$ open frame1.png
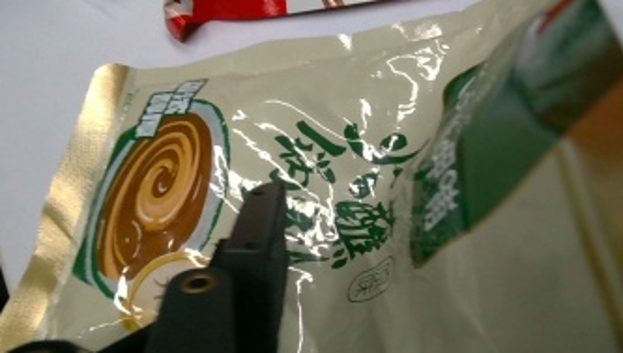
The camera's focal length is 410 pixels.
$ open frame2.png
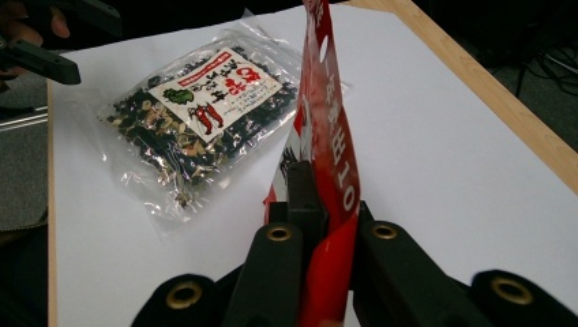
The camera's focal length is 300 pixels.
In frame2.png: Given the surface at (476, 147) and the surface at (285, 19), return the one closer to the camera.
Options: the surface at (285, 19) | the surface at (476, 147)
the surface at (476, 147)
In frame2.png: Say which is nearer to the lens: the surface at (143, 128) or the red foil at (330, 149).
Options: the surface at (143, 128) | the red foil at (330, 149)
the red foil at (330, 149)
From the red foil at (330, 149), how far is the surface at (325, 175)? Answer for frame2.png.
0.8 cm
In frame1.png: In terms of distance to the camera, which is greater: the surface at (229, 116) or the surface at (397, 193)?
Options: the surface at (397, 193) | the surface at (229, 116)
the surface at (229, 116)
